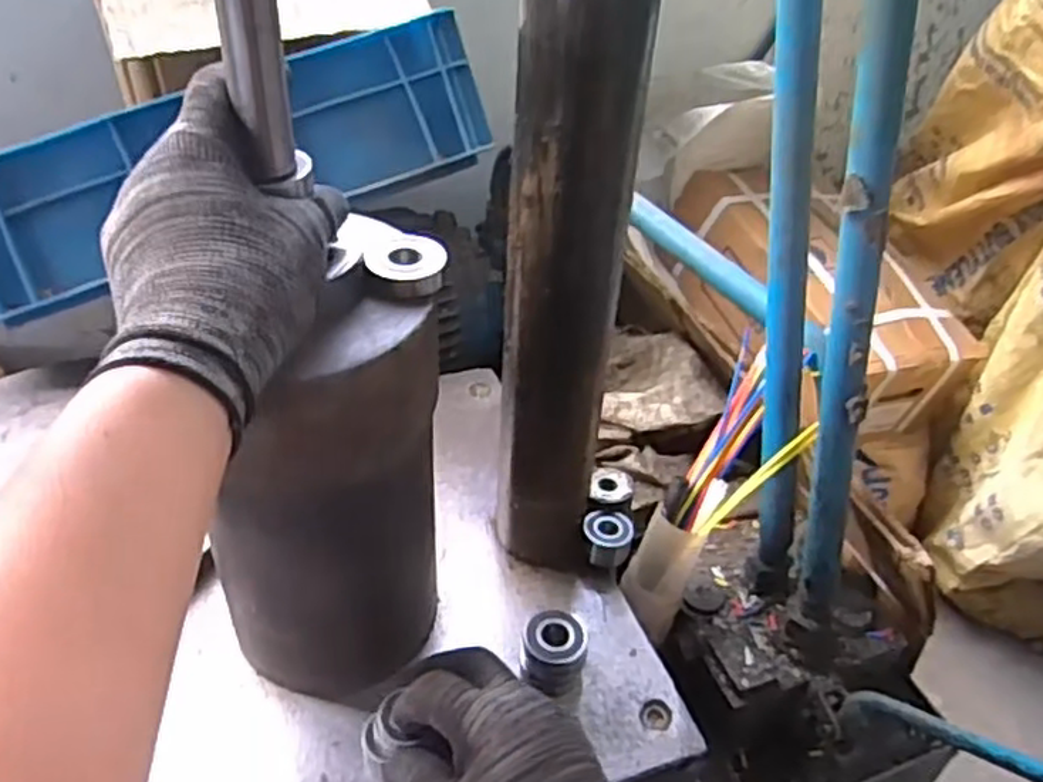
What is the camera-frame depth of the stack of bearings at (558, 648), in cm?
54.8
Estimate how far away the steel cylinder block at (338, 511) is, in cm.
47.8
